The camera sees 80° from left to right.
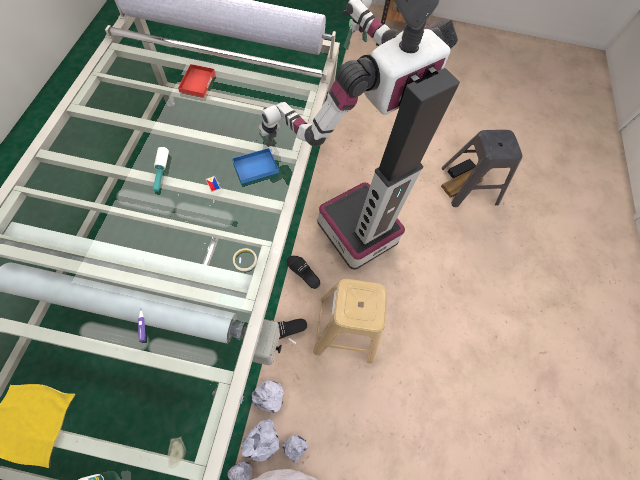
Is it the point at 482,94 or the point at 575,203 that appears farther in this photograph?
the point at 482,94

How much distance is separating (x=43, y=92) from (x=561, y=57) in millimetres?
4350

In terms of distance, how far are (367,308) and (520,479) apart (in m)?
1.251

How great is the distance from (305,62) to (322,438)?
110.76 inches

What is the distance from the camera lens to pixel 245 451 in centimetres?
183.0

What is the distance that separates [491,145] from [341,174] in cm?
99.1

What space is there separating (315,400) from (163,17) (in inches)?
86.85

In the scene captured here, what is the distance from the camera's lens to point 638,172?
2830 millimetres

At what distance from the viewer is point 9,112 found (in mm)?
2687

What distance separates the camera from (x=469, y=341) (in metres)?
2.293

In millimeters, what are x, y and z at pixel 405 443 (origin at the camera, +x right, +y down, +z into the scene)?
(454, 1080, 2034)

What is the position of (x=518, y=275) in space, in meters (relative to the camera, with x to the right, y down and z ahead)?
(1.297, 0.232, 2.503)

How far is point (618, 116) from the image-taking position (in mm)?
3179

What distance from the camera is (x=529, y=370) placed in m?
2.243

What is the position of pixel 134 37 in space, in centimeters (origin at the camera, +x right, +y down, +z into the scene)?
(-99.8, -108.9, 206.2)

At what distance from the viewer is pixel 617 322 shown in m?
2.409

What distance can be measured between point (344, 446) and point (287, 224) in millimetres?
1228

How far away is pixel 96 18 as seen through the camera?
3.284 m

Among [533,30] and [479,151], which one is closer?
[479,151]

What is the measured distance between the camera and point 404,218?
263.1 centimetres

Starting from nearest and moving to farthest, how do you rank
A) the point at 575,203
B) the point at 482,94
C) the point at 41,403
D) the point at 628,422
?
the point at 41,403 → the point at 628,422 → the point at 575,203 → the point at 482,94

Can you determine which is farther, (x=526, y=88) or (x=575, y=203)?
(x=526, y=88)

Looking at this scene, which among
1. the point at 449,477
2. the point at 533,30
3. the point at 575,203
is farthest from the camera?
the point at 533,30
